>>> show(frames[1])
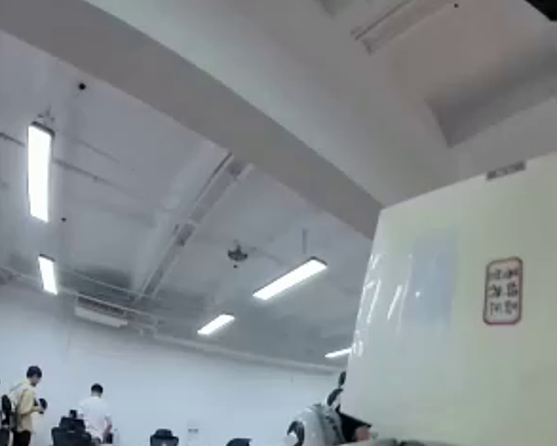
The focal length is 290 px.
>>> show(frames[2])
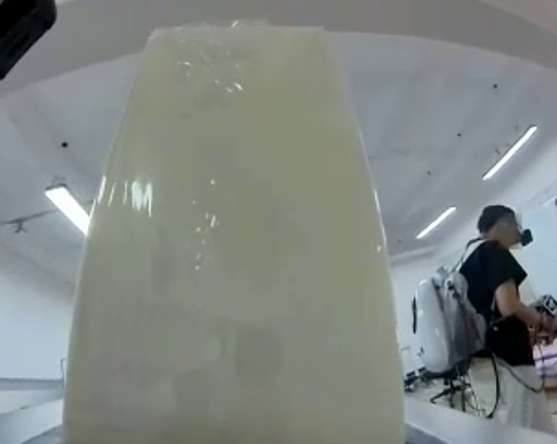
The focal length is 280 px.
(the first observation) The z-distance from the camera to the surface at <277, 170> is 1.20 m.
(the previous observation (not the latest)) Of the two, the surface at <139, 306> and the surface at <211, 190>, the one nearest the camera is the surface at <211, 190>.
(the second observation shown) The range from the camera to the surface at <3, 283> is 2.46 m.
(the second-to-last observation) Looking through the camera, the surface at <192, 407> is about 5.26 m away.
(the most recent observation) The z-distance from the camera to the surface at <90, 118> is 2.17 m.
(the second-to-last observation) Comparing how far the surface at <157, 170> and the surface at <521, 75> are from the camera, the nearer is the surface at <521, 75>.
